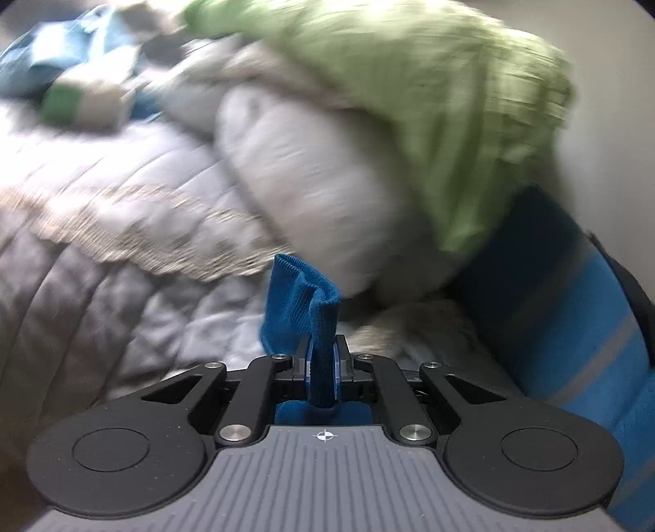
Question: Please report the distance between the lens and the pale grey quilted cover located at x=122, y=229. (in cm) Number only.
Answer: 21.5

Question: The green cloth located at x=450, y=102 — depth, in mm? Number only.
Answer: 212

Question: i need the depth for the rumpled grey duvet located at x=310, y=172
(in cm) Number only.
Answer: 32.5

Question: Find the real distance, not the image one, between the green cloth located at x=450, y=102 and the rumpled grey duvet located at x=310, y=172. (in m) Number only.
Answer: 0.169

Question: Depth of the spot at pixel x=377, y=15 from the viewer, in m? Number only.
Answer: 0.208

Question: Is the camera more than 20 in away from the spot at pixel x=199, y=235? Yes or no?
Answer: No.

